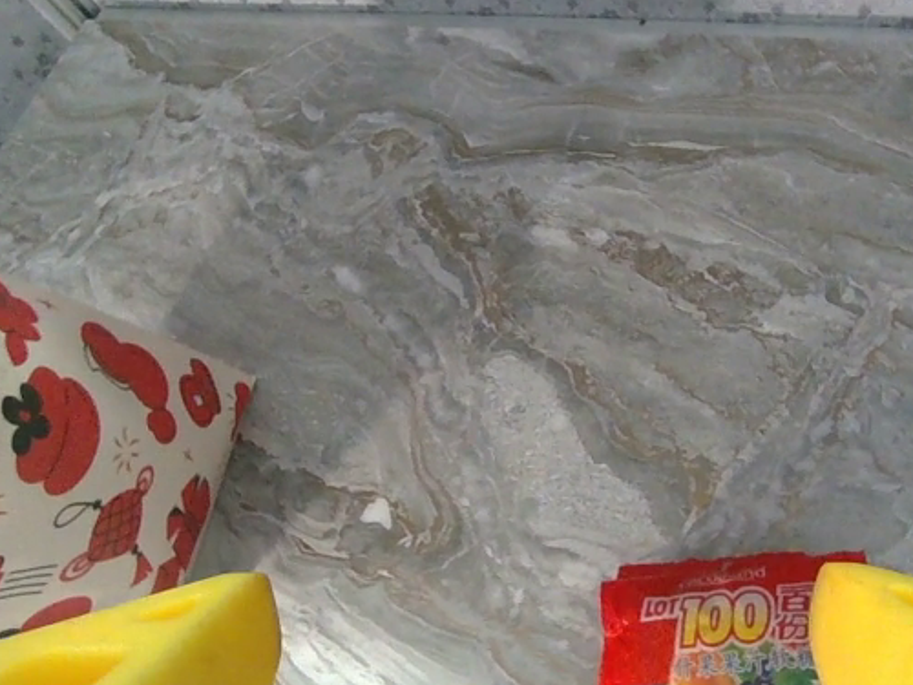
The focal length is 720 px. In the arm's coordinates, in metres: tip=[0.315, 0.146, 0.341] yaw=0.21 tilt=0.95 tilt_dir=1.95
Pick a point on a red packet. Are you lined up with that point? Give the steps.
Red packet: at (718, 651)
Spot straight below the gripper: (676, 679)
Error right in the picture ≈ 0.020 m
Error up in the picture ≈ 0.010 m
Picture right, in the arm's axes = (cos(yaw), sin(yaw)) = (cos(0.21), sin(0.21)) = (0.978, 0.208)
Picture up, in the arm's axes = (-sin(yaw), cos(yaw)) = (-0.208, 0.978)
Move = error right × picture right + error up × picture up = 0.020 × (0.978, 0.208) + 0.010 × (-0.208, 0.978) = (0.017, 0.014) m
Goal = tip + move = (0.315, 0.146) + (0.017, 0.014) = (0.332, 0.160) m
Length of the move = √(0.017² + 0.014²) = 0.022 m
Lined up (within 0.02 m)? 0.022 ≥ 0.02, so no
